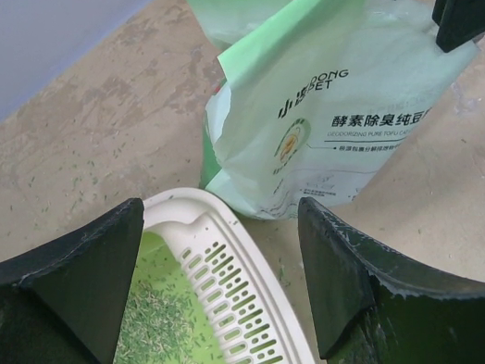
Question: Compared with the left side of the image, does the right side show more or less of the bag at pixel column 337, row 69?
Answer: More

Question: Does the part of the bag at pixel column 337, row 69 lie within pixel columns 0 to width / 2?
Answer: No

